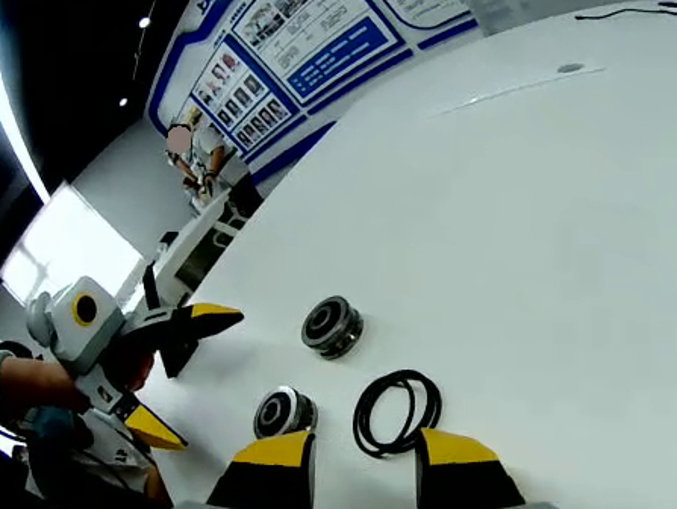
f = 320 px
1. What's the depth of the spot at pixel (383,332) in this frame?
7.8 inches
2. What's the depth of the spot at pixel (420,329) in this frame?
7.0 inches
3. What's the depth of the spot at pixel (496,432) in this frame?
4.2 inches
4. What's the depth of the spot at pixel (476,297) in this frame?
6.6 inches
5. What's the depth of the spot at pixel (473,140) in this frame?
12.0 inches
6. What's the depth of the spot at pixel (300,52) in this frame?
88.1 inches
